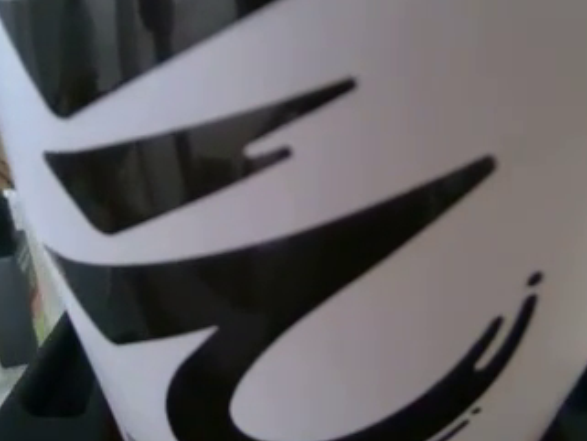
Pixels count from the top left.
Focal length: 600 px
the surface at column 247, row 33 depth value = 0.043 m
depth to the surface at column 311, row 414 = 0.060 m
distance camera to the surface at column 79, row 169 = 0.052 m
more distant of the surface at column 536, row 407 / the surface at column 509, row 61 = The surface at column 536, row 407
